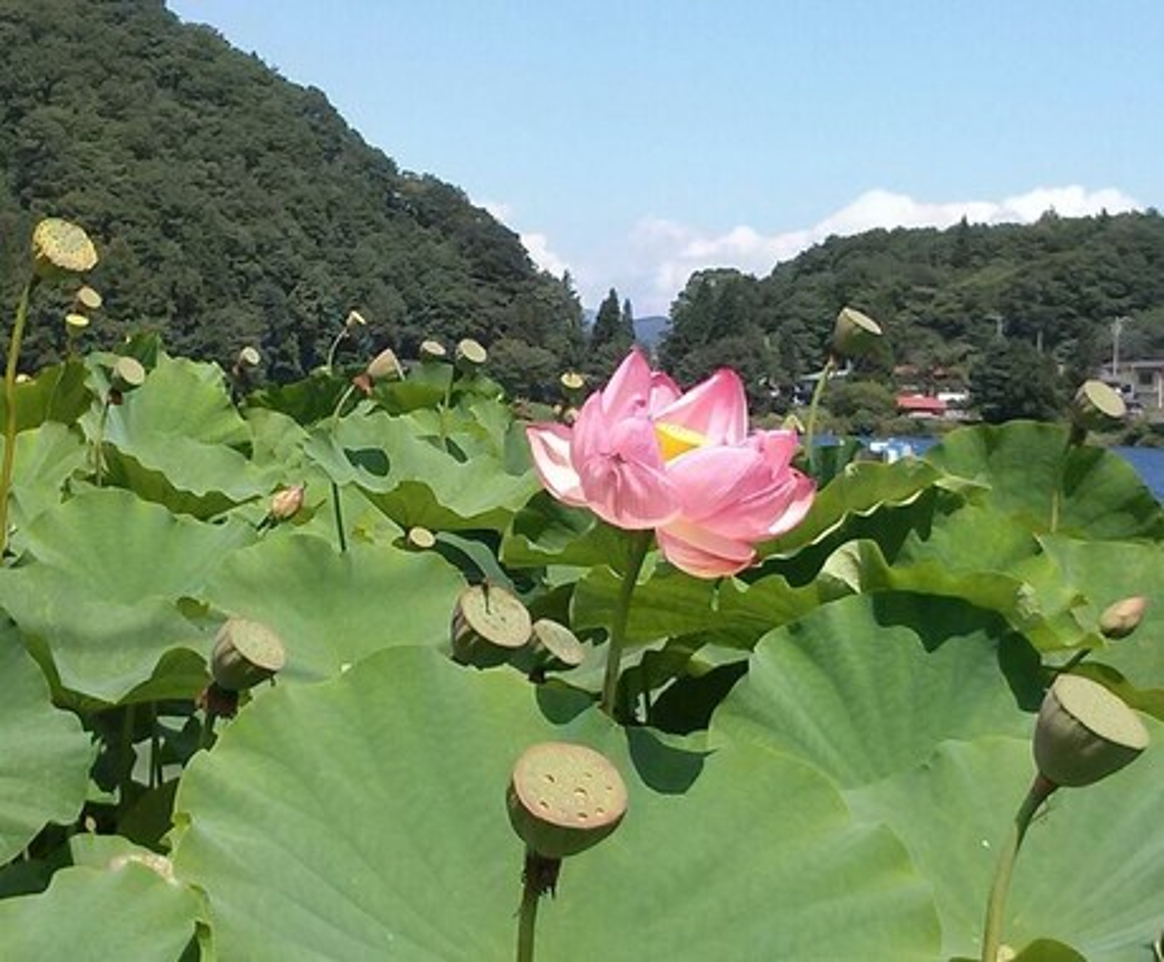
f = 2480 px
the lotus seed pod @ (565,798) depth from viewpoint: 6 feet
